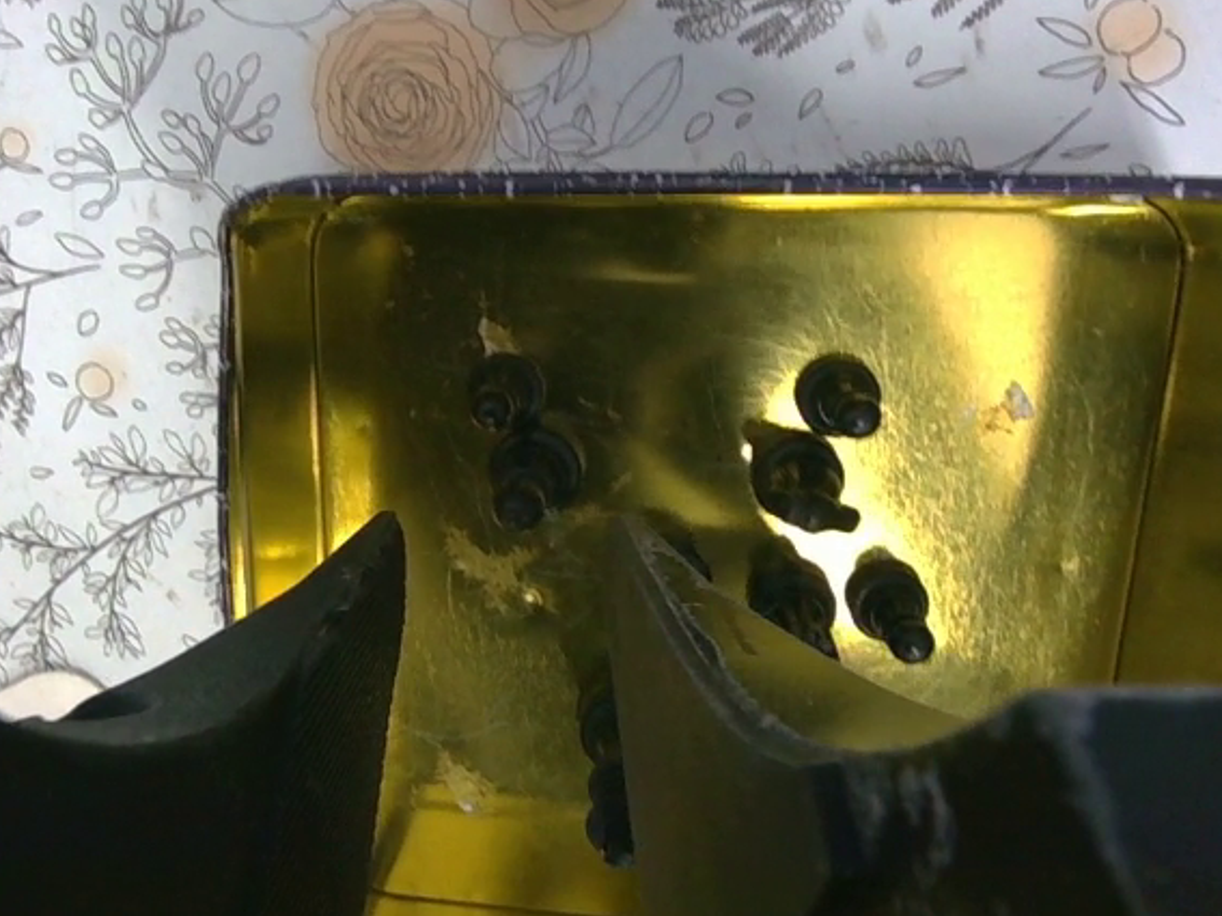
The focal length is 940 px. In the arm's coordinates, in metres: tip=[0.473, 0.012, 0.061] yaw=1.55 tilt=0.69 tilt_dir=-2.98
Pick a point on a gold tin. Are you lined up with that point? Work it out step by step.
Gold tin: pixel (1115, 330)
Spot straight below the gripper: (534, 479)
Gap right in the image ≈ 0.109 m
Gap up in the image ≈ 0.029 m
Image right, in the arm's axes = (cos(yaw), sin(yaw)) = (cos(1.55), sin(1.55)) = (0.021, 1.000)
Image up, in the arm's axes = (-sin(yaw), cos(yaw)) = (-1.000, 0.021)
Move = gap right × image right + gap up × image up = 0.109 × (0.021, 1.000) + 0.029 × (-1.000, 0.021) = (-0.027, 0.110) m
Target = tip + move = (0.473, 0.012) + (-0.027, 0.110) = (0.446, 0.122) m
Distance to move = √((-0.027)² + 0.110²) = 0.113 m
Lined up (within 0.02 m)? 0.113 ≥ 0.02, so no
